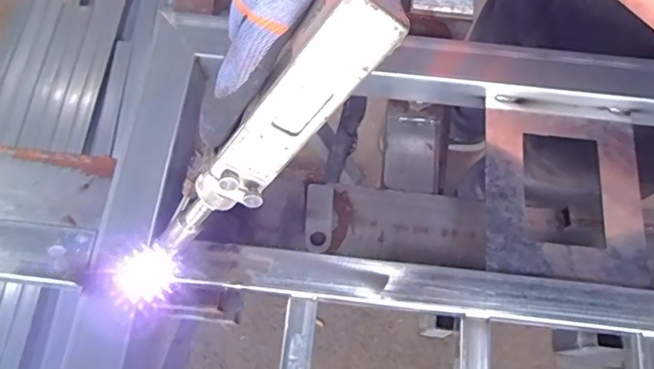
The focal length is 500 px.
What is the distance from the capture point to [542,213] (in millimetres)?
443

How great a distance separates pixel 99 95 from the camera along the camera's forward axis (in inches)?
49.35

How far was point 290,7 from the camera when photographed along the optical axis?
0.233 m

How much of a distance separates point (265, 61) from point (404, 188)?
236 millimetres

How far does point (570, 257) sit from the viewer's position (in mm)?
374

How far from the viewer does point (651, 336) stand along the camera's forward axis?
0.342 meters

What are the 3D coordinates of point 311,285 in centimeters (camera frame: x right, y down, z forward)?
(-1.1, 7.0, 34.9)

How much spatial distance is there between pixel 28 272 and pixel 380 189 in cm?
27.8

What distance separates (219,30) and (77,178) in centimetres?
18.1

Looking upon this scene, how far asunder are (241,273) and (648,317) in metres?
0.281

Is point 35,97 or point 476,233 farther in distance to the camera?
point 35,97

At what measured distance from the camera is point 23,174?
1.451 ft

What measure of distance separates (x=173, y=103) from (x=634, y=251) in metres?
0.369

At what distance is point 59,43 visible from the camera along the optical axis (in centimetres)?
129.4

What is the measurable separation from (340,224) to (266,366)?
81.6cm

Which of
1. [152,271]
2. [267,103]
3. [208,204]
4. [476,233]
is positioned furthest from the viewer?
[476,233]

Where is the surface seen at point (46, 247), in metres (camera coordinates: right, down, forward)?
(-0.196, 0.044, 0.351)

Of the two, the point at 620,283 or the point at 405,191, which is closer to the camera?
the point at 620,283

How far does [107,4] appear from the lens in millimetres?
1348

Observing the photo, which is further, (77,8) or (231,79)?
(77,8)

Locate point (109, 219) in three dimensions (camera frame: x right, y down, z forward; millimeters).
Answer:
(-155, 25, 356)

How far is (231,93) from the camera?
0.251 metres

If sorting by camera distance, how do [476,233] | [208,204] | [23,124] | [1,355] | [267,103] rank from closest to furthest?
[267,103] < [208,204] < [476,233] < [1,355] < [23,124]
